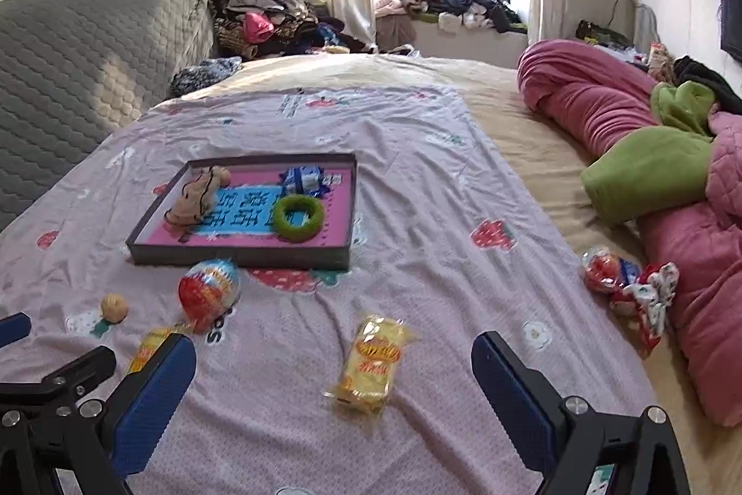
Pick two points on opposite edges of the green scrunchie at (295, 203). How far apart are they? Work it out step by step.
Real size ≈ 6.6 cm
Edge pixels: (272, 218), (323, 218)
Size in pixels = 323 - 272 = 51 px
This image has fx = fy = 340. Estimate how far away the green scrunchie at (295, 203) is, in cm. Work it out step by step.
Distance = focal length × real size / size in pixels = 340 × 6.6 / 51 = 44.0 cm
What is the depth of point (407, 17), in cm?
223.7
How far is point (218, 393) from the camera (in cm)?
25.1
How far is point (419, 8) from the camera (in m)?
2.205
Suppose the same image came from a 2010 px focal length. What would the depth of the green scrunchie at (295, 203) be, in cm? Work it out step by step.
Distance = focal length × real size / size in pixels = 2010 × 6.6 / 51 = 260.1 cm
